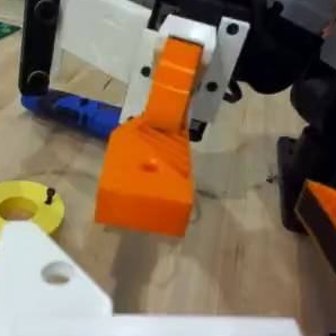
From where this photo was taken, how far away is the spot at [81, 101] (cm)? Digits only. -> 52.5
how far away is the spot at [69, 110] from the camera in this shot
(in cm) Digits only. -> 51.9
i need the depth for the spot at [96, 57]
(in cm) Digits only. -> 33.8
How far does the spot at [28, 241] lie from the point of view of this shot (cm)? Digits only. -> 13.4
Could you figure out which of the spot at [19, 200] and the spot at [227, 63] is farther away? -> spot at [19, 200]
From the camera, how far is the spot at [231, 18] (cm)? Digits only. -> 28.2
Distance between the spot at [81, 101] and the spot at [227, 63] please
(in cm) Digits only. -> 28.1
